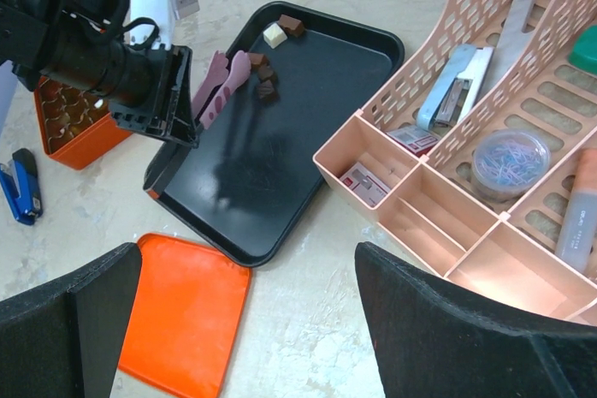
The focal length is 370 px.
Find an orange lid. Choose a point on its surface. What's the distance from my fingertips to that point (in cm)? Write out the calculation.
Where the fingertips would meet: pixel (246, 249), depth ~ 15.0 cm
Orange lid: pixel (194, 282), depth ~ 49.0 cm
Forward = object depth - fingertip depth = 49.0 - 15.0 = 34.0 cm
Right of the fingertips ~ -7.3 cm
Down from the fingertips ~ 7.8 cm
Distance = sqrt(forward**2 + right**2 + down**2) = sqrt(34.0**2 + (-7.3)**2 + 7.8**2) = 35.6 cm
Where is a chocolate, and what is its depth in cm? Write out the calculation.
Position in the image: (292, 26)
Edge pixels: (278, 21), (304, 31)
Size in pixels = sqrt((304 - 278)**2 + (31 - 21)**2) = 28 px
Real size ~ 4.0 cm
Distance from the camera = focal length * real size / size in pixels = 370 * 4.0 / 28 = 52.9 cm
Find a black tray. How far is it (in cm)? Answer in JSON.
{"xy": [237, 186], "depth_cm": 50.8}
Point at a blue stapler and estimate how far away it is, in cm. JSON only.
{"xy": [15, 173], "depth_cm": 66.4}
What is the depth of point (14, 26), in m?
0.263
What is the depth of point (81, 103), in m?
0.623
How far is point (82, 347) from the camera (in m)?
0.098
